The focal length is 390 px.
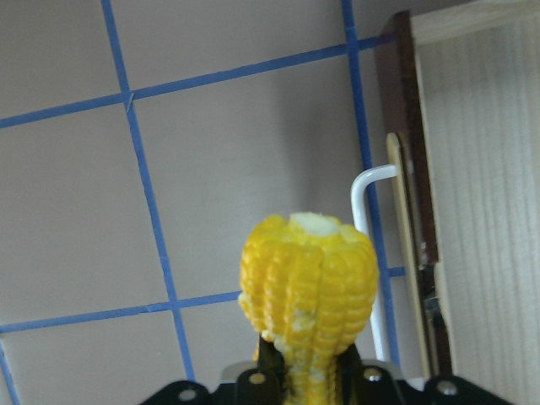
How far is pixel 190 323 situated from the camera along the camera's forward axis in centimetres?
46.7

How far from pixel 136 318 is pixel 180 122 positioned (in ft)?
0.79

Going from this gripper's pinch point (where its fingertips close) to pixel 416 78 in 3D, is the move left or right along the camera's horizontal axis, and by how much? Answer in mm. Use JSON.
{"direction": "right", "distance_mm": 67}

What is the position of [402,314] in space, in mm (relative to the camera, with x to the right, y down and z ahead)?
(147, 124, 440)

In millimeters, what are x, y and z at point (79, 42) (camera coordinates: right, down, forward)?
(-207, -174, 419)

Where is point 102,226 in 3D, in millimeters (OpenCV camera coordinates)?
(-197, 26, 454)

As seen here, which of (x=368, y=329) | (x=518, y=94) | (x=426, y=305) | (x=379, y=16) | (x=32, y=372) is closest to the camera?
(x=426, y=305)

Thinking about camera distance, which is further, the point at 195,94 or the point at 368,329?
the point at 368,329

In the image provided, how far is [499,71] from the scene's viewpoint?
0.28m

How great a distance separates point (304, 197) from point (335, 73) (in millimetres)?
133

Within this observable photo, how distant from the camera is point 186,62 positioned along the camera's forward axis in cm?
41.3

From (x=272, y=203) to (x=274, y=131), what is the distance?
79 mm

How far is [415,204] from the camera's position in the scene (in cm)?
23.3

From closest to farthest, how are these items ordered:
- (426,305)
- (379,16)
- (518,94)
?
(426,305), (518,94), (379,16)

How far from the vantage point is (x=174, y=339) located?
0.47 metres

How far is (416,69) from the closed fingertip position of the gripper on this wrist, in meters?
0.16

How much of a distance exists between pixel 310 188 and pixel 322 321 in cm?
30.2

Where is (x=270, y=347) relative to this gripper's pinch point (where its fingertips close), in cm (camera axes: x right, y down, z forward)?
(-1.3, -0.6, -2.1)

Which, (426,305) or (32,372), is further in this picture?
(32,372)

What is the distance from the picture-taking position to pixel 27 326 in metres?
0.49

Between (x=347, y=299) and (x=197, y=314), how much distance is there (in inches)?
14.50

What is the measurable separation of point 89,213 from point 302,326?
1.291ft

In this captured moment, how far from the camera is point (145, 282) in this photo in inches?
18.19

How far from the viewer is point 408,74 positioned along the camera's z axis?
0.22 meters

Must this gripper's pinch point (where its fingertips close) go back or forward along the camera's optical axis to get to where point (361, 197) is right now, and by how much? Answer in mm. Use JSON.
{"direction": "forward", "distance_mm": 106}

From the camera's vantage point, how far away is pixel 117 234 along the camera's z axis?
454 mm

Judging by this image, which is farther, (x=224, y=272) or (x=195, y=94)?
(x=224, y=272)
